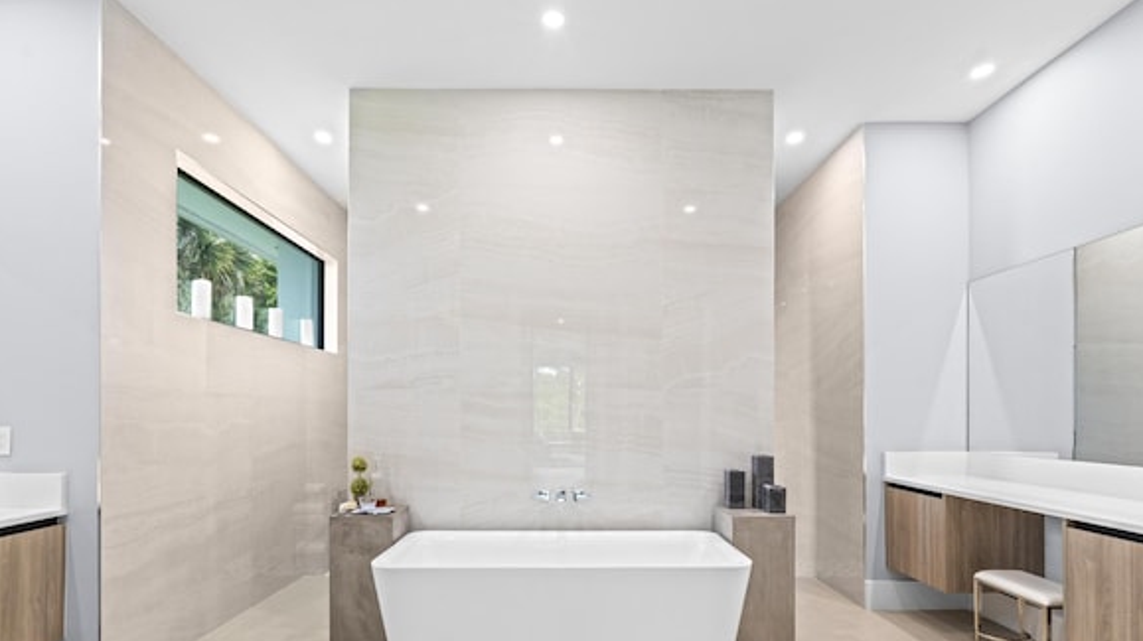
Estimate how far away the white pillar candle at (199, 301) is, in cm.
339.5
